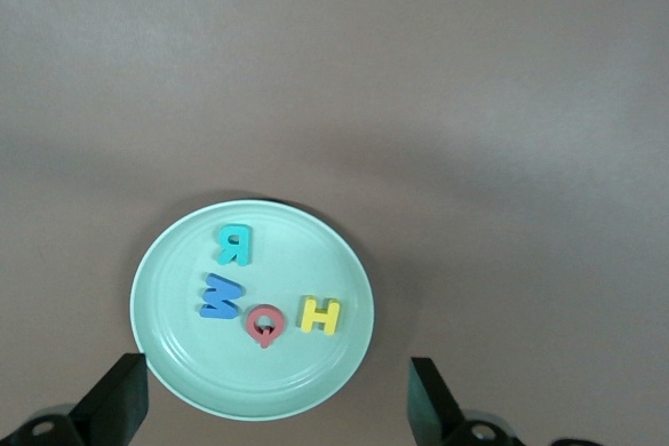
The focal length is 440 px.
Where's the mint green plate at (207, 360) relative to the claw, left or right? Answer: Left.
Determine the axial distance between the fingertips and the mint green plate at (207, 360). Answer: Approximately 22.7 cm.
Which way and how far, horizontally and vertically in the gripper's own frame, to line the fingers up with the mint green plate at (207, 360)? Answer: Left 7.9 cm and down 9.2 cm.
